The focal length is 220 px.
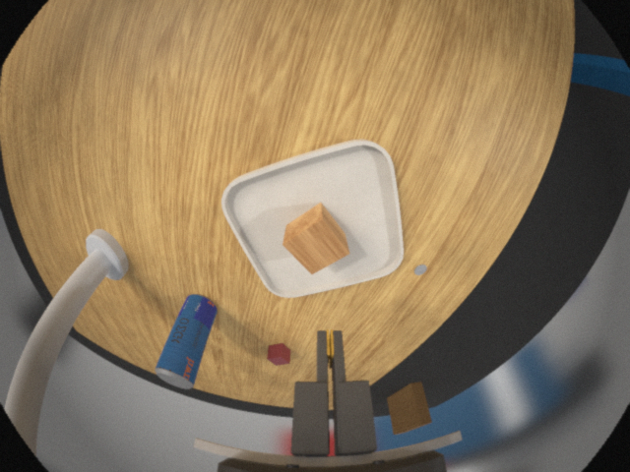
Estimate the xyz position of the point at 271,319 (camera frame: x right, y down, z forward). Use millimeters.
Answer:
(-67, 127, 318)

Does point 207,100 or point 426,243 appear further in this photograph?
point 426,243

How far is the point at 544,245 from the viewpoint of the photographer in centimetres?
110.8

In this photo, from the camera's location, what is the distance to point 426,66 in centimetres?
14.2

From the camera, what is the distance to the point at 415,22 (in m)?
0.117

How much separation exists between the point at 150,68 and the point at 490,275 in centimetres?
186.4

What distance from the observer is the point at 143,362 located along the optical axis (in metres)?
0.496

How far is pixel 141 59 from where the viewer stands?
0.400 feet

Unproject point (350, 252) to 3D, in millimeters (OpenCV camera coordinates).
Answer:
(41, 18, 247)

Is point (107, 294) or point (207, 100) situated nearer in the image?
point (207, 100)

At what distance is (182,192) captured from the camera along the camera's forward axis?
0.676 feet

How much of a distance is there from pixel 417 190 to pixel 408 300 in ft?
0.571

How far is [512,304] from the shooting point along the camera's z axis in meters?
1.485

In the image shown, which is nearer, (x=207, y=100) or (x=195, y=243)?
(x=207, y=100)

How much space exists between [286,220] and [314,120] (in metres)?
0.102

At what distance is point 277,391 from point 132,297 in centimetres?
46.0

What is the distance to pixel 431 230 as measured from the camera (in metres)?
0.237
